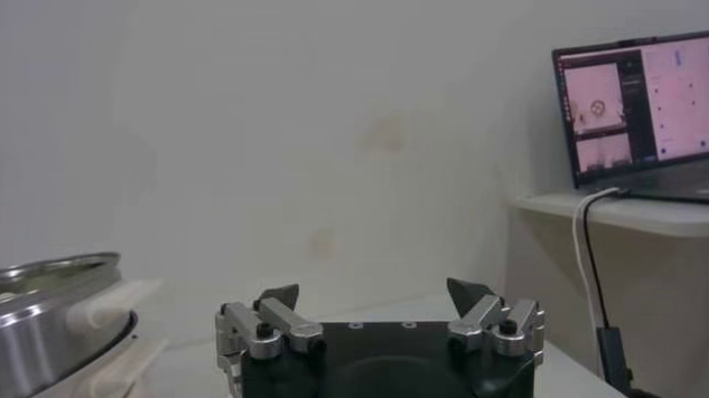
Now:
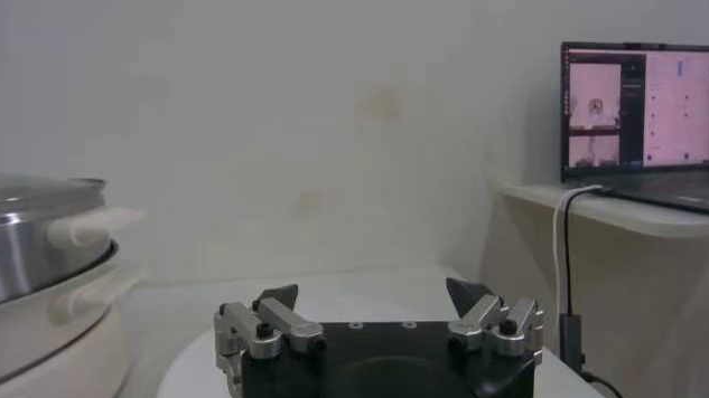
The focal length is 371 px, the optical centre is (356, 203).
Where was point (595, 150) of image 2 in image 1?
[605, 151]
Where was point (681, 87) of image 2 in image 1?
[683, 76]
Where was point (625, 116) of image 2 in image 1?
[630, 113]
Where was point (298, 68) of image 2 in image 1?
[296, 114]
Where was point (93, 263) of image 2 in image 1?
[114, 340]
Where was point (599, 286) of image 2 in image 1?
[635, 290]
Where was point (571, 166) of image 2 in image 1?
[583, 170]
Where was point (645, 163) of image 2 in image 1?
[660, 157]
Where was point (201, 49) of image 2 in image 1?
[201, 110]
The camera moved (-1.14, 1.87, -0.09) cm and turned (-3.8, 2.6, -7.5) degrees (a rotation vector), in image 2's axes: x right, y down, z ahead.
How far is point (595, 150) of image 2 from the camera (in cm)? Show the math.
In image 1: (605, 151)
Lens distortion: small
Corrected for the turn = (605, 151) rotated by (3.8, -2.6, 7.5) degrees = (589, 159)
Disparity in y = 159 − 150 = 9 px, too small to triangulate
Depth by eye ≈ 71.5 cm
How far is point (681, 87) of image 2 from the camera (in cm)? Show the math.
In image 1: (683, 76)
Lens distortion: small
Corrected for the turn = (683, 76) rotated by (3.8, -2.6, 7.5) degrees = (675, 96)
Disparity in y = 96 − 87 = 9 px, too small to triangulate
Depth by eye ≈ 74.7 cm
